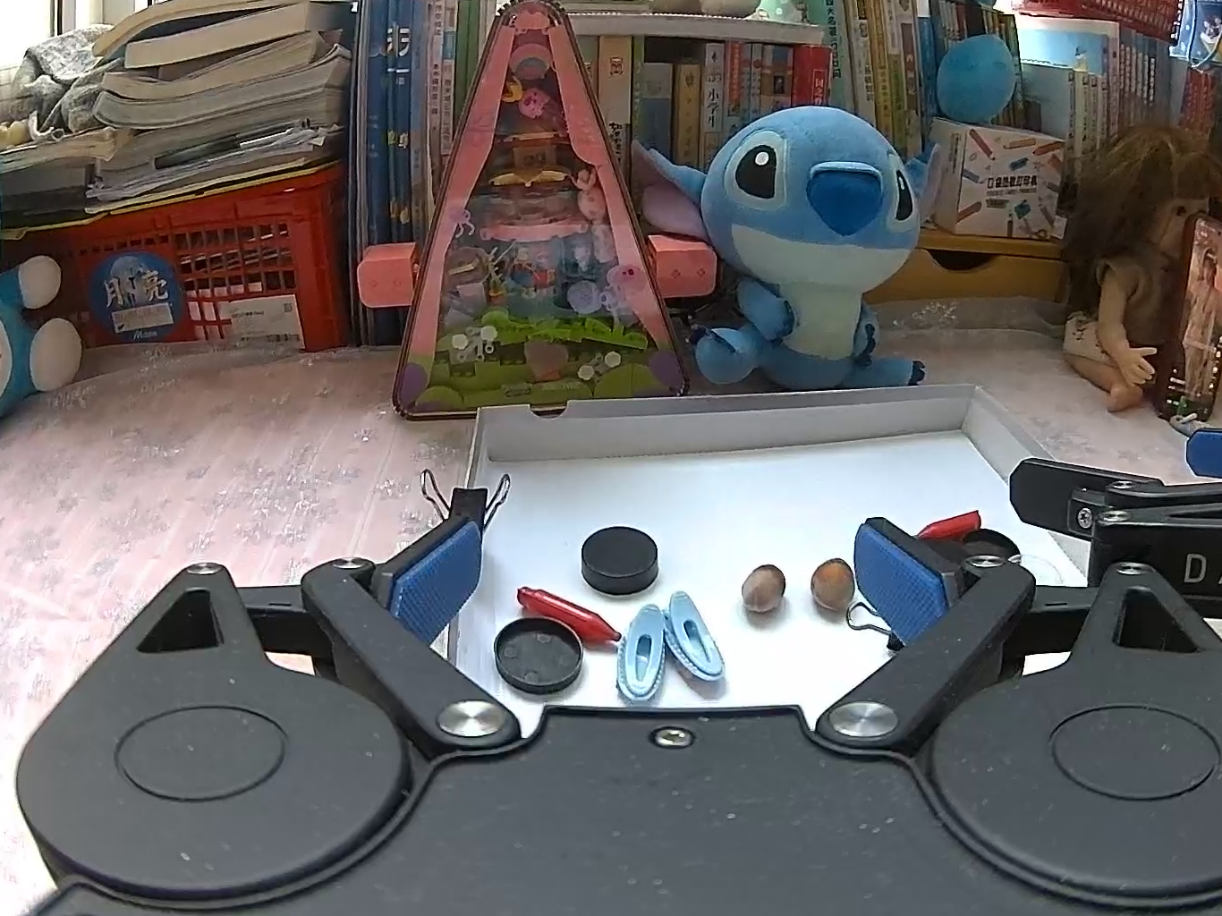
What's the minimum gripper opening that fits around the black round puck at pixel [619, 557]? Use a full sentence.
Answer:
The span of the black round puck at pixel [619, 557] from edge to edge is 1.3 inches.
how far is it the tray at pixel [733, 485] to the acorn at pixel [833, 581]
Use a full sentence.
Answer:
The real-world distance between the tray at pixel [733, 485] and the acorn at pixel [833, 581] is approximately 3.7 inches.
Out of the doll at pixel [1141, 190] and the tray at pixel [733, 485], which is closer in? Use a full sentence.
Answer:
Of the doll at pixel [1141, 190] and the tray at pixel [733, 485], the lower depth value goes to the tray.
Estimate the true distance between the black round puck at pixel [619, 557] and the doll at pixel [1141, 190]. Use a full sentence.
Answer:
The straight-line distance between the black round puck at pixel [619, 557] and the doll at pixel [1141, 190] is 19.1 inches.
